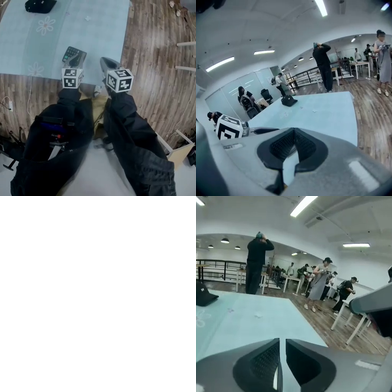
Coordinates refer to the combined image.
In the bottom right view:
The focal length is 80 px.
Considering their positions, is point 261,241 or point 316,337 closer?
point 316,337

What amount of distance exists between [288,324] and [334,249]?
5731mm

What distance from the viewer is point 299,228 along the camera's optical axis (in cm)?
336.0

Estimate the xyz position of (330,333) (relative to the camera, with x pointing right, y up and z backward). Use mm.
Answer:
(880, -911, -1695)

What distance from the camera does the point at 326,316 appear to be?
2.522m

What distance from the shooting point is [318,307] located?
3035mm

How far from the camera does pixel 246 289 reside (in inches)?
77.74

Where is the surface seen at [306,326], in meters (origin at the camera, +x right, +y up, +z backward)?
(0.075, -0.191, -0.448)

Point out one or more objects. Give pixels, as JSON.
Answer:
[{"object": "cap", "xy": [198, 294]}]

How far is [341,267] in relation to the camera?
491.4 centimetres

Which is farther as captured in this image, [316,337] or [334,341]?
[334,341]

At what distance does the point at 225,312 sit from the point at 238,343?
0.216 meters

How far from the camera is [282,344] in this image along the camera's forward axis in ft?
0.934

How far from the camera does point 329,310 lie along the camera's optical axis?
10.259 ft

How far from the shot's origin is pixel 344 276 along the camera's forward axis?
477.8 centimetres

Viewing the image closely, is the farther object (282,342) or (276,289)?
(276,289)

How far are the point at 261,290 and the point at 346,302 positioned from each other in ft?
9.554

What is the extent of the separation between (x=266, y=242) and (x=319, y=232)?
12.150 ft
